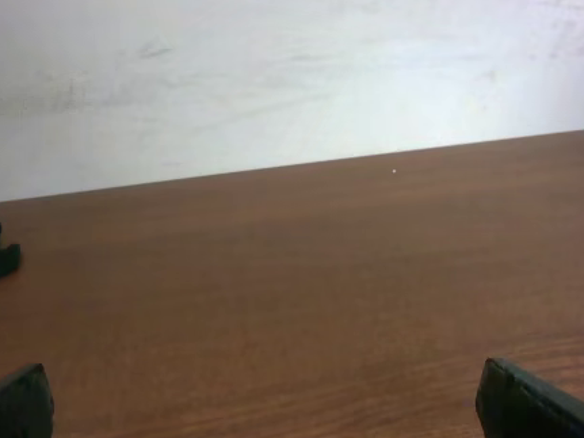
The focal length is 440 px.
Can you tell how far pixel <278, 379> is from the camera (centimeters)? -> 30.9 centimeters
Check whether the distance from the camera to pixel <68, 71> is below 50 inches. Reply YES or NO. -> YES
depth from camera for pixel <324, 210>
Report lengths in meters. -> 0.519 meters
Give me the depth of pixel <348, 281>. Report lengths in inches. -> 15.8 inches
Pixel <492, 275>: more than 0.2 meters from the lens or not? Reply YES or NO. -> YES
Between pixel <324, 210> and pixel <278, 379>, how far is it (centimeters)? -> 24.7 centimeters
